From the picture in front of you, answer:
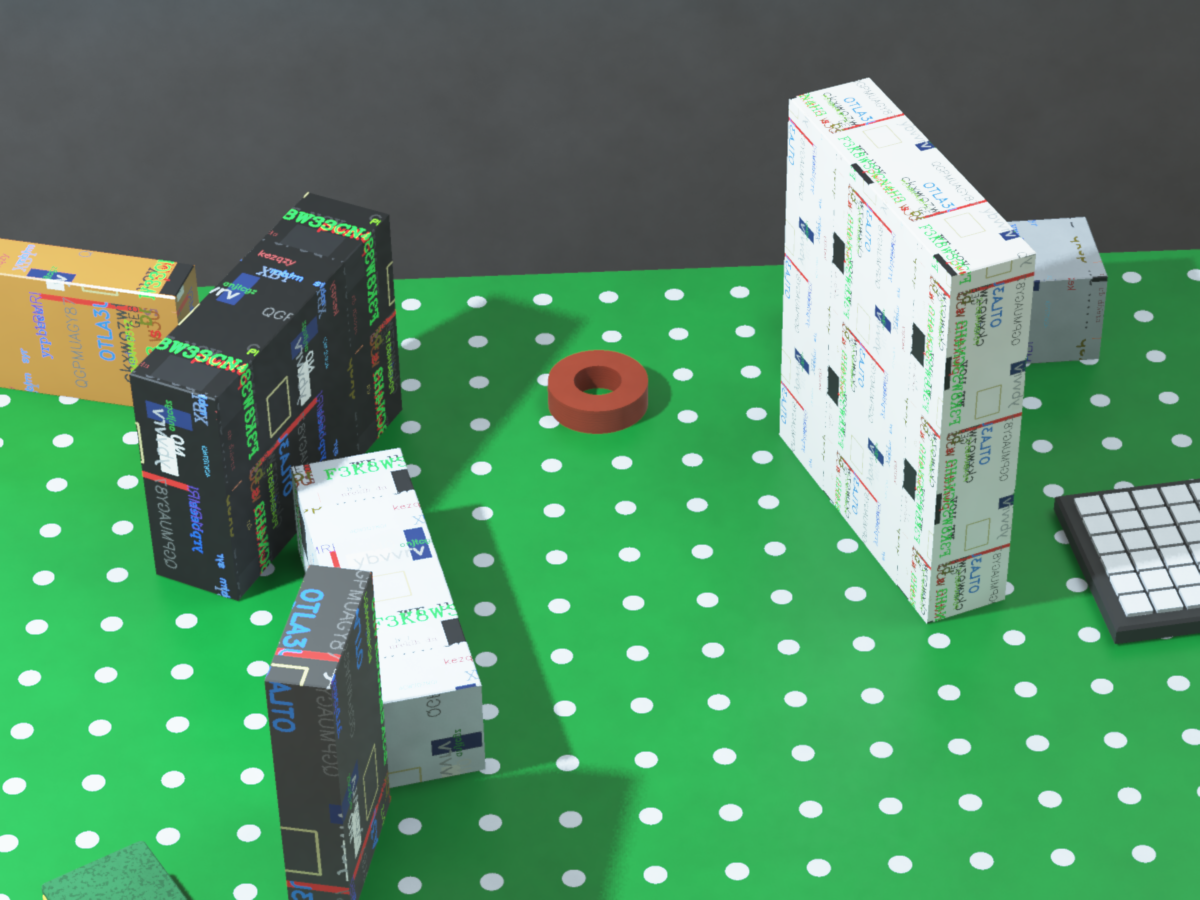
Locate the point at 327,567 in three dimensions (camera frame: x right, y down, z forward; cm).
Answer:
(-14.8, 6.4, 169.4)

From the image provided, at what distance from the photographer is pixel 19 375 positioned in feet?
6.89

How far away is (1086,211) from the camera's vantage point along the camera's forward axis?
8.132 ft

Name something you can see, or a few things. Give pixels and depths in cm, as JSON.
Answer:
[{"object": "box", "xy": [903, 346], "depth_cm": 183.7}]

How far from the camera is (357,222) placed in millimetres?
1980

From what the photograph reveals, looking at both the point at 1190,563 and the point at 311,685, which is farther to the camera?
the point at 1190,563

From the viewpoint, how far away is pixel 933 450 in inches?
72.30

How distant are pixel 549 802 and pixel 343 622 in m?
0.21

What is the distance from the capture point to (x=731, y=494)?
6.609 feet

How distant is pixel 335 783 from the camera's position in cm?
166.4

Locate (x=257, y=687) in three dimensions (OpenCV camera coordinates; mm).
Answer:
(-206, 143, 1879)

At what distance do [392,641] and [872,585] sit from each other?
12.62 inches

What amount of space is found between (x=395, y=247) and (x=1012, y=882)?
0.92m

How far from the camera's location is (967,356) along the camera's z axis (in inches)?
70.59

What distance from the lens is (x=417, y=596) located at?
183.8 cm

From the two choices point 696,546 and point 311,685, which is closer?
point 311,685

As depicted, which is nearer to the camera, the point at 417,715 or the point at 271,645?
the point at 417,715

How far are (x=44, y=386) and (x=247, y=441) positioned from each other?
266 millimetres
